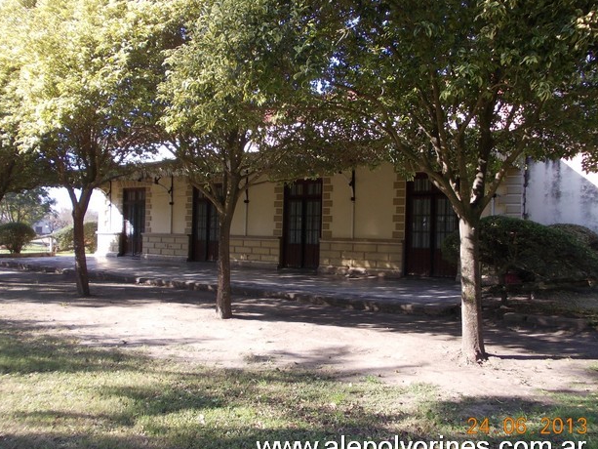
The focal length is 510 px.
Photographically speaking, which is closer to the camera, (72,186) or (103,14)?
(103,14)

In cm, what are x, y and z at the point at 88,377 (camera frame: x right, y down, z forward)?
(-214, 155, 506)

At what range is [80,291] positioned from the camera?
11391 mm

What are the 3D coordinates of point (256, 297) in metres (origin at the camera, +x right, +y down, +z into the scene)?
(-1.03, 1.73, 12.00)

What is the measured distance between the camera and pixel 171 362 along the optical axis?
5821 millimetres

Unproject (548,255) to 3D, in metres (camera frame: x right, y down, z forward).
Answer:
(4.01, 0.50, 8.23)

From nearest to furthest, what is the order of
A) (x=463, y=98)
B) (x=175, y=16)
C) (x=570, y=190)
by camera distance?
(x=463, y=98) < (x=175, y=16) < (x=570, y=190)

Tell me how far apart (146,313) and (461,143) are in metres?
6.26

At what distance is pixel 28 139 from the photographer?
307 inches

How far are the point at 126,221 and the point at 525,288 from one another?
18.5 metres

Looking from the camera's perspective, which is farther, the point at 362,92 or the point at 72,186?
the point at 72,186

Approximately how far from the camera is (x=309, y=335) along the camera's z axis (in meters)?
7.62

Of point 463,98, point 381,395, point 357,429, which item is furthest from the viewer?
point 463,98

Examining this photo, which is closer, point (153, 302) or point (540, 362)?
point (540, 362)

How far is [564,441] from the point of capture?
3658mm

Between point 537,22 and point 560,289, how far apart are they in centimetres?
610

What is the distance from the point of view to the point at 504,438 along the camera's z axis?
372cm

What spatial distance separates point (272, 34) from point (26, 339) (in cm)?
520

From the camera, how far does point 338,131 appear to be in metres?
8.52

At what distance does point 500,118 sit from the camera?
7913mm

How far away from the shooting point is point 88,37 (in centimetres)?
756

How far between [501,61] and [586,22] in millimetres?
676

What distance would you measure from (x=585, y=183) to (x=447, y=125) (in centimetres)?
838
